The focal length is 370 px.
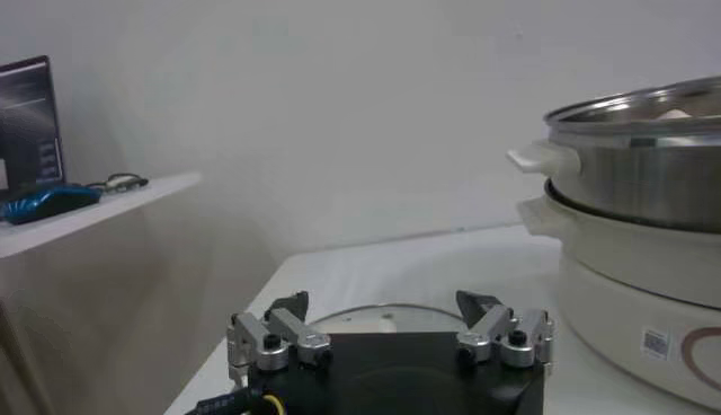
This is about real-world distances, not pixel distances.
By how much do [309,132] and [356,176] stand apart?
0.395 feet

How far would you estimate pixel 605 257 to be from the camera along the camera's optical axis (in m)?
0.290

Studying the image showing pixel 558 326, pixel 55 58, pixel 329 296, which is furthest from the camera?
pixel 55 58

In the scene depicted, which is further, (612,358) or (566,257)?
(566,257)

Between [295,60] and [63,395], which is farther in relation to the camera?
[63,395]

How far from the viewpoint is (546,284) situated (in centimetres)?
47.7

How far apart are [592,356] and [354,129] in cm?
49.9

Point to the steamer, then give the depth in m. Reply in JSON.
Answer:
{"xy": [642, 180], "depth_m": 0.244}

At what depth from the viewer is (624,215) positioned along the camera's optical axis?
26.4cm

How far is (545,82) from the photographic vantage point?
0.616 m

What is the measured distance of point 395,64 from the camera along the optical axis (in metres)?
0.639

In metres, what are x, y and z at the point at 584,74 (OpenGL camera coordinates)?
(0.363, 0.224, -0.605)

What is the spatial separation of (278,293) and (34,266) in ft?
2.267

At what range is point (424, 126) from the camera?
0.662 metres

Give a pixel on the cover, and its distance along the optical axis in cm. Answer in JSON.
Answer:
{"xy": [377, 315], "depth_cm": 47.5}

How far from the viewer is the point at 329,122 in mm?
682

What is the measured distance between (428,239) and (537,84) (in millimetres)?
327

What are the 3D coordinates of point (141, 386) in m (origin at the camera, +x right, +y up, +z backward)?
(-0.563, -0.441, -0.925)

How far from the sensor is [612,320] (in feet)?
0.980
